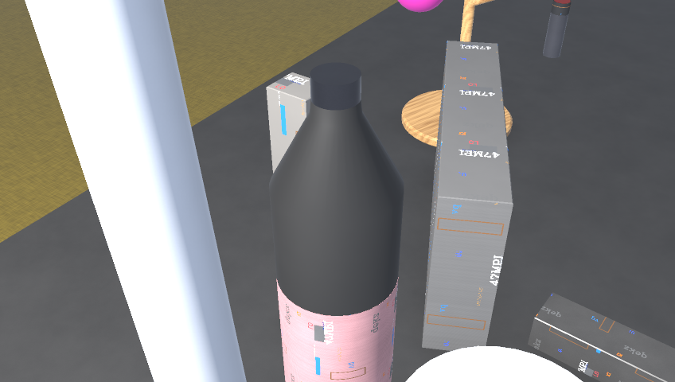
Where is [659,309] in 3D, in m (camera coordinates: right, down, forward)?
(0.320, 0.118, 0.646)

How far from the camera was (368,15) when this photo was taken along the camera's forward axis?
2924 mm

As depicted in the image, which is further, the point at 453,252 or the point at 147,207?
the point at 453,252

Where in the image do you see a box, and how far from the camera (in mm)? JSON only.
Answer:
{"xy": [467, 200], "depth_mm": 501}

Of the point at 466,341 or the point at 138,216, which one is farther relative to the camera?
the point at 466,341

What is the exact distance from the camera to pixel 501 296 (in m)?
0.66

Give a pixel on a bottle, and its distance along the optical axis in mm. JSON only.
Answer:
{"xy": [337, 239], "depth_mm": 394}

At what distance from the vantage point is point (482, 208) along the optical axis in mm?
503

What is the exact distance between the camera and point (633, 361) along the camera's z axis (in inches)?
21.57

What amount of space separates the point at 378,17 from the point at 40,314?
2.840 ft

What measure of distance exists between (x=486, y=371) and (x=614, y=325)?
122 millimetres

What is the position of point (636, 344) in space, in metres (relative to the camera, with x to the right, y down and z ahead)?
(0.259, 0.133, 0.563)

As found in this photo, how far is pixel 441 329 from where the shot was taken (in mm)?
590

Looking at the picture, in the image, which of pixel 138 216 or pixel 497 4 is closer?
pixel 138 216

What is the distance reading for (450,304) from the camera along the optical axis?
0.57m

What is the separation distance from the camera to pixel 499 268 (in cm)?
53.6

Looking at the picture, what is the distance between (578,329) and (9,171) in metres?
1.82

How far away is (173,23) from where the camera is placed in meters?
2.86

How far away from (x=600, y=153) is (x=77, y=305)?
0.67 m
